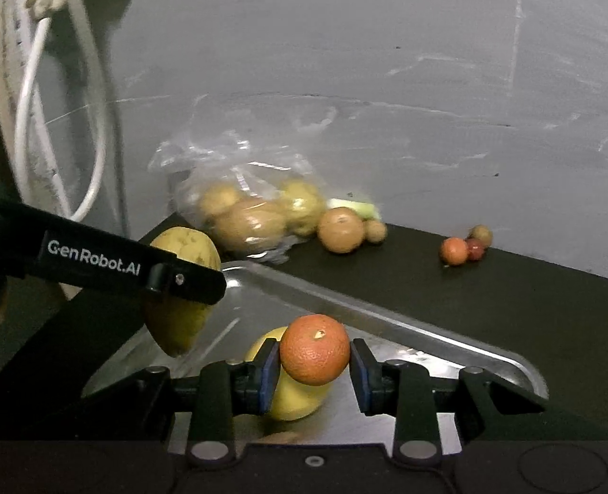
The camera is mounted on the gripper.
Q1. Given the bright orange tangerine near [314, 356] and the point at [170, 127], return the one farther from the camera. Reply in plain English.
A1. Of the bright orange tangerine near [314, 356] and the point at [170, 127], the one sitting further away is the point at [170, 127].

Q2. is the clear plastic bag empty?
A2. No, there's produce in it

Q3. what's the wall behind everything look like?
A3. Plain grey with scuffs and scratches

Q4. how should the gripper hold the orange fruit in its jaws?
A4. Gently, just enough force not to slip or bruise it

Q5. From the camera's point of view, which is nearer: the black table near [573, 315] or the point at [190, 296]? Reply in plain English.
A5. The black table near [573, 315] and the point at [190, 296] differ in depth, and the closer of them is the point at [190, 296].

